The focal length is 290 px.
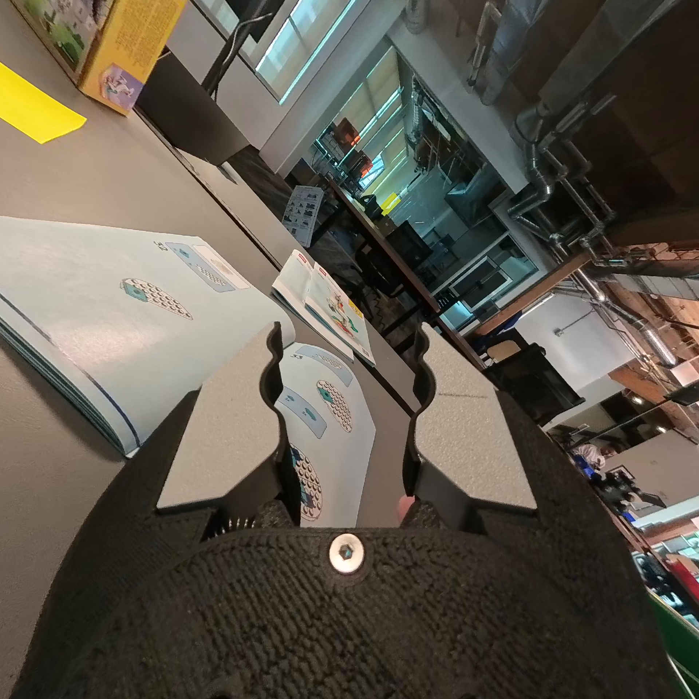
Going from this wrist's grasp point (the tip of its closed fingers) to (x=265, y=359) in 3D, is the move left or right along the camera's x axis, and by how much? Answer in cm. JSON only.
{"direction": "left", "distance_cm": 2.9}

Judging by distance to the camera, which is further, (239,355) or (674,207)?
(674,207)

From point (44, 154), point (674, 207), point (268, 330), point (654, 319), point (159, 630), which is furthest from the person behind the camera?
point (654, 319)

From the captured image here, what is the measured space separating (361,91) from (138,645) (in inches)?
257.10

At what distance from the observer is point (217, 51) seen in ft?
9.96

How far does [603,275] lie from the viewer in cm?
420.7

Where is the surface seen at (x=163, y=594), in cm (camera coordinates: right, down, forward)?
(-2.9, 3.8, 4.5)

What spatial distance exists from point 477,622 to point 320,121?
18.793 feet

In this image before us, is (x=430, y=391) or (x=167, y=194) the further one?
(x=167, y=194)

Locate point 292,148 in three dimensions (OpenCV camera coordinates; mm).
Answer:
(-894, -3157, 4602)

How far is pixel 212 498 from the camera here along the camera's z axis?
0.204 feet

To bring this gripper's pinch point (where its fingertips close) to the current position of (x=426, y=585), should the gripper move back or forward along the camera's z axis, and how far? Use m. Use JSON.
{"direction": "back", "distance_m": 0.107}

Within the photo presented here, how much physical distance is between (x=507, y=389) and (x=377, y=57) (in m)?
5.13

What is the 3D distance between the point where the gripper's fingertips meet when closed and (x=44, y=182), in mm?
199

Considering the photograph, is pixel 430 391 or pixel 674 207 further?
pixel 674 207

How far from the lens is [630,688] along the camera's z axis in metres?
0.04

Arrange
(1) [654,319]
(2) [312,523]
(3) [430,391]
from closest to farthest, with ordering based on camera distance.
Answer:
(3) [430,391] < (2) [312,523] < (1) [654,319]

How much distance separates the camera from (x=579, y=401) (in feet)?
5.37

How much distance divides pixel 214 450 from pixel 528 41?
458.3 cm

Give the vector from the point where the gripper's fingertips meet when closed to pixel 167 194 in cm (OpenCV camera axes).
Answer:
(-17.1, -13.2, 12.3)

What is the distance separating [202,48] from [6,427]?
14.497ft

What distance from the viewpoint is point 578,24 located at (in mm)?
2664

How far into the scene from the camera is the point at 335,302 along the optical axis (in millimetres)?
439

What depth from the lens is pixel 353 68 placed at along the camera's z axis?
4.15m

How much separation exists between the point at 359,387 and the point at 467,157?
238.39 inches

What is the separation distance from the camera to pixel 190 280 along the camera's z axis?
209mm

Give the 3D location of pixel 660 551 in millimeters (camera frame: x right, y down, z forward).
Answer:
(5002, 3249, 4721)
